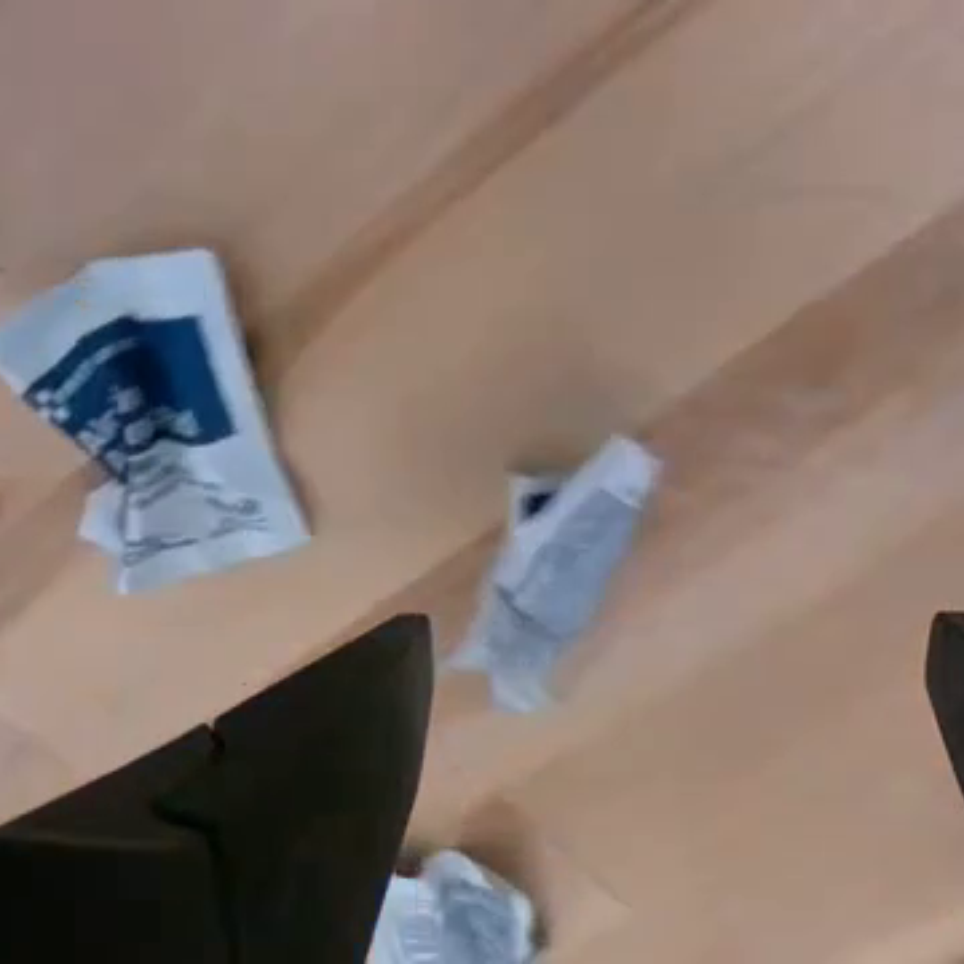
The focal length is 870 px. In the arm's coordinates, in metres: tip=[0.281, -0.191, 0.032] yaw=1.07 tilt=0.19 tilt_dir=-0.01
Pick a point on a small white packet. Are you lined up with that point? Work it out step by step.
Small white packet: at (574, 518)
Spot straight below the gripper: (642, 511)
Gap right in the image ≈ -0.011 m
Gap up in the image ≈ 0.001 m
Image right, in the arm's axes = (cos(yaw), sin(yaw)) = (cos(1.07), sin(1.07)) = (0.480, 0.877)
Image up, in the arm's axes = (-sin(yaw), cos(yaw)) = (-0.877, 0.480)
Move = gap right × image right + gap up × image up = -0.011 × (0.480, 0.877) + 0.001 × (-0.877, 0.480) = (-0.006, -0.009) m
New position = tip + move = (0.281, -0.191) + (-0.006, -0.009) = (0.275, -0.200) m
Distance to move = √((-0.006)² + (-0.009)²) = 0.011 m
Lined up (within 0.02 m)? 0.011 < 0.02, so yes
